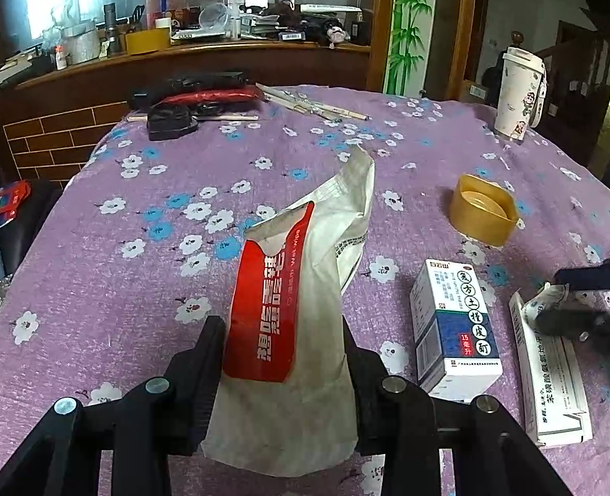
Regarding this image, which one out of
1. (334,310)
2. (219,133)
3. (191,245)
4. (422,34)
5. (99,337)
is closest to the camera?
(334,310)

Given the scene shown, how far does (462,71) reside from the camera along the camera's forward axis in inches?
28.76

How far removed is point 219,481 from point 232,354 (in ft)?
0.25

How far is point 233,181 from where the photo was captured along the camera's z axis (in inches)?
11.60

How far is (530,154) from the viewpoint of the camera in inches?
18.35

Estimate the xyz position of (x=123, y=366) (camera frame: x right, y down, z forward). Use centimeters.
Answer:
(-9.9, 6.6, 14.6)

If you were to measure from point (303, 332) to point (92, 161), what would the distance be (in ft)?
1.16

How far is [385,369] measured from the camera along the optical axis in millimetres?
86

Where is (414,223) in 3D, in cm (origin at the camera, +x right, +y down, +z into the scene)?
(9.7, -2.1, 26.9)

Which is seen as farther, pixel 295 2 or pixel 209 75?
pixel 295 2

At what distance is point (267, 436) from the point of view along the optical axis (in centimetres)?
8.0

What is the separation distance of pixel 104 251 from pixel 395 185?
0.28 m

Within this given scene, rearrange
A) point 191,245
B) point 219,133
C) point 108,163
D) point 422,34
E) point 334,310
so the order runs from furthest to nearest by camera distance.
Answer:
point 422,34
point 219,133
point 108,163
point 191,245
point 334,310

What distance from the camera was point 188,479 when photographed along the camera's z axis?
0.358 ft

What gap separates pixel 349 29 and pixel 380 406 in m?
0.85

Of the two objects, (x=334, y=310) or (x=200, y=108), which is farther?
(x=200, y=108)

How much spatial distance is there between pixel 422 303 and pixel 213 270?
135mm

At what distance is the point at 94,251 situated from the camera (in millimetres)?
205

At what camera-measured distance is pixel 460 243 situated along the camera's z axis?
10.08 inches

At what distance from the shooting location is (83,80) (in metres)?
0.55

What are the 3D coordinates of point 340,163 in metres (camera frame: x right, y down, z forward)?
(0.039, -0.091, 0.335)

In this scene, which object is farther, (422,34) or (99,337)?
(422,34)

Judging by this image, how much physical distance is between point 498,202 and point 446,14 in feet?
2.56
